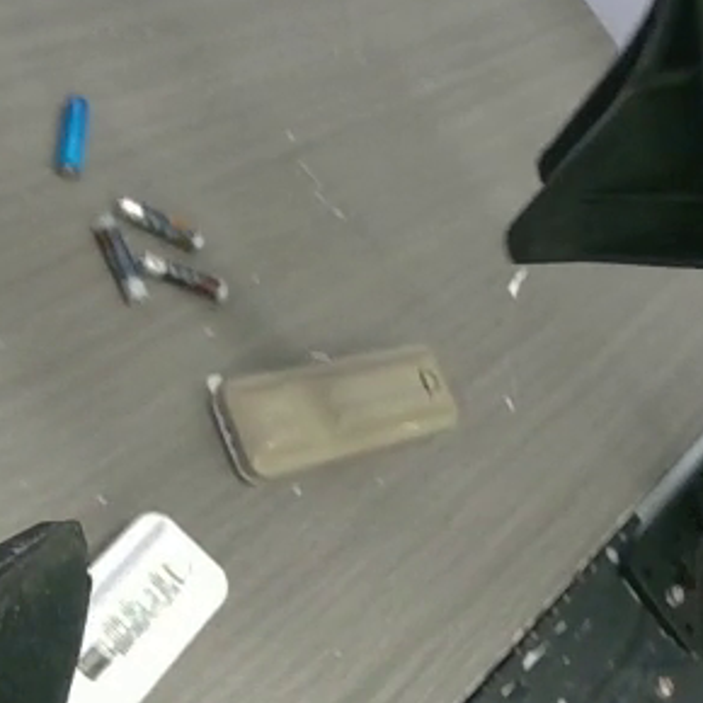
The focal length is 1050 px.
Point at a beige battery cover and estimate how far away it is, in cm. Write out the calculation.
Location: (316, 415)
Edge pixels: (327, 361), (343, 459)
Size in pixels = √((343 - 327)² + (459 - 361)²) = 99 px
True size ≈ 4.9 cm
Depth = focal length × true size / size in pixels = 1050 × 4.9 / 99 = 52.0 cm
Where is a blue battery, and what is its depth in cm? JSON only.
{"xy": [73, 127], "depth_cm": 49.4}
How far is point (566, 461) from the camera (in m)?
0.612
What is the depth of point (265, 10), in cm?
61.5
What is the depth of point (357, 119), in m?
0.624
